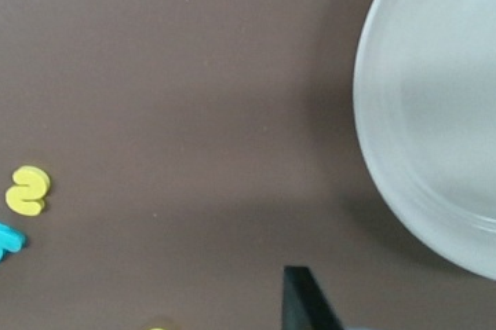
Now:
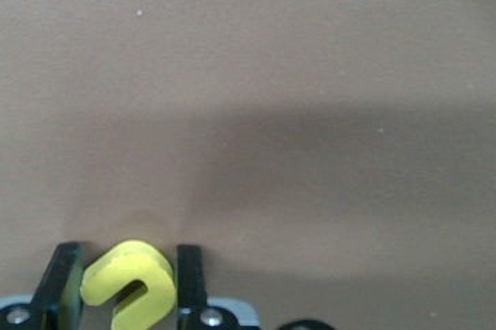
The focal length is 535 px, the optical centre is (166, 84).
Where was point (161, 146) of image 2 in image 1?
[169, 282]
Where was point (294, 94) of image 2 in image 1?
[236, 255]
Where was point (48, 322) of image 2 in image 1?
on the gripper
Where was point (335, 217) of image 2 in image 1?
[261, 315]
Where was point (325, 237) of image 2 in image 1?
[257, 325]
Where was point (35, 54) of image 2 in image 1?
[101, 238]
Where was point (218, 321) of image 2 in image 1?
on the gripper
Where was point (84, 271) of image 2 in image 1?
out of view
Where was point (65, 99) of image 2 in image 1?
[118, 260]
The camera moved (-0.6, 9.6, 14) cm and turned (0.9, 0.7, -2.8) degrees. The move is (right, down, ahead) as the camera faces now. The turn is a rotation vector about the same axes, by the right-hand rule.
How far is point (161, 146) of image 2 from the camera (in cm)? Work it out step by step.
Same point in image 1: (169, 282)
Lens distortion: small
Corrected for the turn = (169, 282) rotated by (-0.9, -0.7, 2.8) degrees = (153, 291)
Parallax in y = 291 - 146 = 145 px
Pixels from centre = 291 - 84 = 207 px
Depth = (focal length * move down - pixels from centre * move ahead) / parallax = (535 * 9.6 - 207 * 14) / 145 = (5136 - 2898) / 145 = 2238 / 145 = 15.4 cm
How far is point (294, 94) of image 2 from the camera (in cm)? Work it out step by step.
Same point in image 1: (236, 255)
Lens distortion: small
Corrected for the turn = (236, 255) rotated by (-0.9, -0.7, 2.8) degrees = (221, 267)
Parallax in y = 267 - 94 = 173 px
Pixels from centre = 267 - 84 = 183 px
Depth = (focal length * move down - pixels from centre * move ahead) / parallax = (535 * 9.6 - 183 * 14) / 173 = (5136 - 2562) / 173 = 2574 / 173 = 14.9 cm
